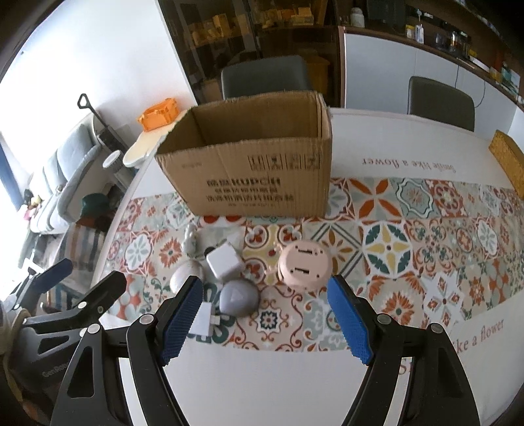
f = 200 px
[request] If each were laid down on its own shelf, which would need the shorter shelf, the pink round gadget or the brown cardboard box located at (x=250, y=156)?
[reply] the pink round gadget
[request] If a lid made to fit the brown cardboard box located at (x=250, y=156) were put over the pink round gadget, would it be too small?
[reply] no
